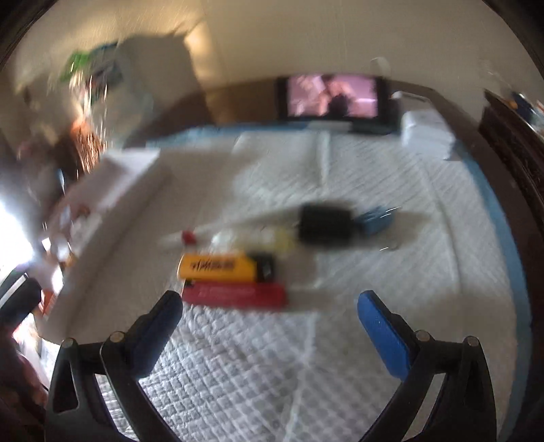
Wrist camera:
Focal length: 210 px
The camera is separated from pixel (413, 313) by 11.3 centimetres.
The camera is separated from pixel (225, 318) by 13.9 centimetres.
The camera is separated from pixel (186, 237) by 18.3 centimetres.
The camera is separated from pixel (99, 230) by 16.5 centimetres.
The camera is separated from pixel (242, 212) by 19.8 centimetres.
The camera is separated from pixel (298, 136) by 26.4 centimetres.
